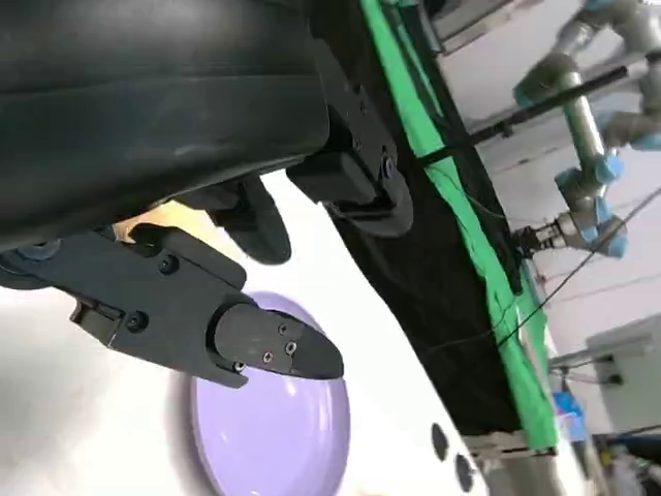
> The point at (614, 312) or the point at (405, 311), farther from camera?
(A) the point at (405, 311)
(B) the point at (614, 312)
(B) the point at (614, 312)
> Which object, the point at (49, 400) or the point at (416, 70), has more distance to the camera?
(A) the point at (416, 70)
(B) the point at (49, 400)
(A) the point at (416, 70)
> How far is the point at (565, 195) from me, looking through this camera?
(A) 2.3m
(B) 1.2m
(B) 1.2m
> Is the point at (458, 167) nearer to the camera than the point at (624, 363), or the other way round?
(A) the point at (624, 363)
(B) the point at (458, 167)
(B) the point at (458, 167)
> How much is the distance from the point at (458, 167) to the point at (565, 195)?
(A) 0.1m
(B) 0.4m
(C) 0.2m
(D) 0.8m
(B) 0.4m
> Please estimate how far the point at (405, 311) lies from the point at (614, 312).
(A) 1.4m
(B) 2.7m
(A) 1.4m
